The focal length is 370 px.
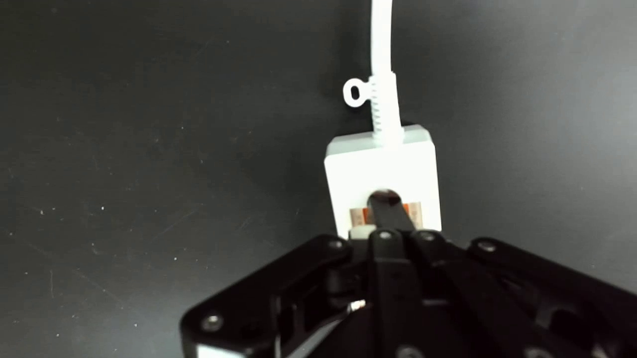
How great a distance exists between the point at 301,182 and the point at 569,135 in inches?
5.66

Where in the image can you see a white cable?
[380, 39]

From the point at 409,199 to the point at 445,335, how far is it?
92 mm

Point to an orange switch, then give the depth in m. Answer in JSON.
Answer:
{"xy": [362, 215], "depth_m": 0.177}

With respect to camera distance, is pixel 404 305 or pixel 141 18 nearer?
pixel 404 305

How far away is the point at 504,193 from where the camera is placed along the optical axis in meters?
0.203

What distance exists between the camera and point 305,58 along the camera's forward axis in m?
0.189

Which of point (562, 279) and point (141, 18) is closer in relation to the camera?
point (562, 279)

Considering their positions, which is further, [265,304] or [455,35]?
[455,35]

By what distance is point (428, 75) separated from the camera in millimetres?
185

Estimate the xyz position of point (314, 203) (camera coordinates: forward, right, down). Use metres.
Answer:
(0.219, -0.005, 0.014)

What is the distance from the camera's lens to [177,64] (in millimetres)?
199

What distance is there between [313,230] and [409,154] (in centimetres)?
8.6

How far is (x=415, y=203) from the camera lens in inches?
6.74

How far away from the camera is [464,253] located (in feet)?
0.391

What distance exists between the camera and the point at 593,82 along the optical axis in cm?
17.8

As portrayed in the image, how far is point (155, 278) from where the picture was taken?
254 mm

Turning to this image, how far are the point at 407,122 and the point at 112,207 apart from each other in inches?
7.59

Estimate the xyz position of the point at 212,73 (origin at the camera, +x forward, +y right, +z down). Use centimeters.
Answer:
(19.8, -6.0, -5.8)
